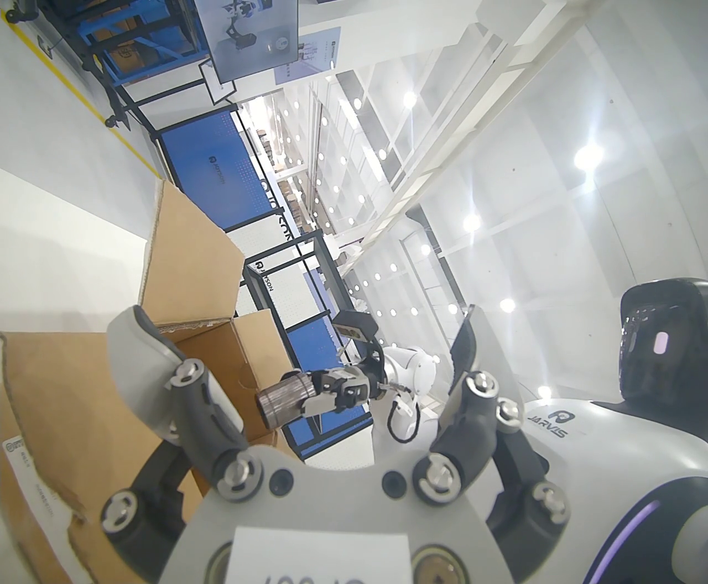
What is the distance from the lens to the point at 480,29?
3.379 m

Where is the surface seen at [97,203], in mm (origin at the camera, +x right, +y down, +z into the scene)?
(-1541, -593, 1598)

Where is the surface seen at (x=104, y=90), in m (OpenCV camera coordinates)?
(-2.121, -1.864, 2.170)

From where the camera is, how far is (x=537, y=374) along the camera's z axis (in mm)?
4819

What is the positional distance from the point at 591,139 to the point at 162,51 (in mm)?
5242

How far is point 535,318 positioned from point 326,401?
5573 millimetres

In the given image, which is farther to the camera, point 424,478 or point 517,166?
point 517,166

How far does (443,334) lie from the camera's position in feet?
21.445

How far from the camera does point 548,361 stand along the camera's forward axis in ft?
15.136

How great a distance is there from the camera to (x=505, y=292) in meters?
5.016

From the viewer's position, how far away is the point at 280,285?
3188mm

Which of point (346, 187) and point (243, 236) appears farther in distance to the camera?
point (346, 187)

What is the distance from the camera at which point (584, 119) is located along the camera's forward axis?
3393 mm

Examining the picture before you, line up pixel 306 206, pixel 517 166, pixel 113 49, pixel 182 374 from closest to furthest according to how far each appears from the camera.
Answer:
pixel 182 374 < pixel 113 49 < pixel 517 166 < pixel 306 206

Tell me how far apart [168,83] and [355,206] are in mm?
4564

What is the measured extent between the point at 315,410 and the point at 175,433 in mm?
286

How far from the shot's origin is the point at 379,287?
287.88 inches

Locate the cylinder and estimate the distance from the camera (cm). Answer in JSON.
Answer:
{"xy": [281, 406], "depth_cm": 32.5}
